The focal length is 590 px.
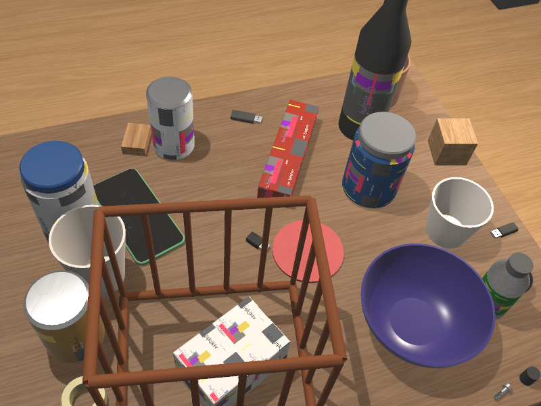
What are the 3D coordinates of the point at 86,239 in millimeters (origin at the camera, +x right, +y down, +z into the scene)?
(-246, 48, 787)

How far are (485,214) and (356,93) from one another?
10.40 inches

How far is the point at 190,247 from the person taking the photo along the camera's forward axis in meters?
0.695

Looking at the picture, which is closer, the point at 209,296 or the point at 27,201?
the point at 209,296

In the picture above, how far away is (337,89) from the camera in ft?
3.461

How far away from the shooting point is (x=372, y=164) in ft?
2.697

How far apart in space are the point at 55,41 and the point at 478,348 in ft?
5.959

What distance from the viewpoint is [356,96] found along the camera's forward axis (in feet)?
2.999

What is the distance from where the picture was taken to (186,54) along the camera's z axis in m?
2.058

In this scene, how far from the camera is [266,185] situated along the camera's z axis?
875 millimetres

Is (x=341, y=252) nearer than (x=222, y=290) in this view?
No

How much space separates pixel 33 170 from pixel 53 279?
13.7 centimetres

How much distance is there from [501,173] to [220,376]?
1543 mm

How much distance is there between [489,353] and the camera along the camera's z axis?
0.783 m

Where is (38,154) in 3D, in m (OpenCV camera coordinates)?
(-0.286, -0.060, 0.728)

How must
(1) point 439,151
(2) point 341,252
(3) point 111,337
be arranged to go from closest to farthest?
1. (3) point 111,337
2. (2) point 341,252
3. (1) point 439,151

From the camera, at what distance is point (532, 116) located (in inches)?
78.82

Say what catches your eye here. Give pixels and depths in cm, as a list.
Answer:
- block (136,139): 92.9 cm
- box (232,345): 69.3 cm
- phone (139,193): 88.2 cm
- plug (504,230): 88.9 cm
